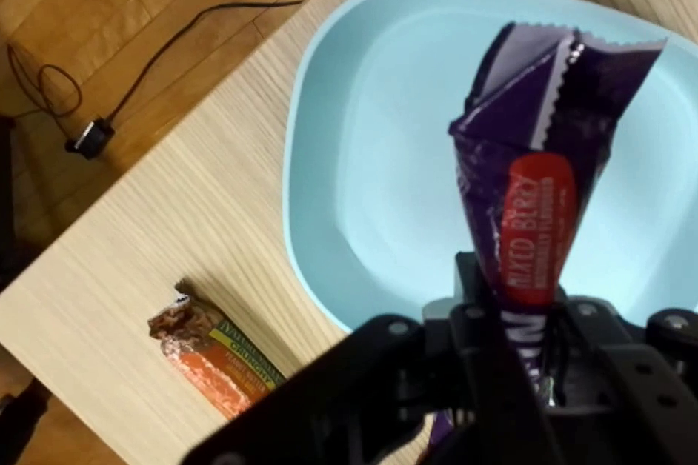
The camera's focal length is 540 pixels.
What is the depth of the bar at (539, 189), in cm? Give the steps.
Real size ≈ 3.2 cm
Endpoints: (456, 158), (586, 207)
Size in pixels = sqrt((586 - 456)^2 + (207 - 158)^2) = 139 px
Distance = focal length * real size / size in pixels = 540 * 3.2 / 139 = 12.4 cm
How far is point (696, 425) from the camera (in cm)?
8.1
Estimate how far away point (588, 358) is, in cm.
11.1
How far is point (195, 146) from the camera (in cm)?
29.6
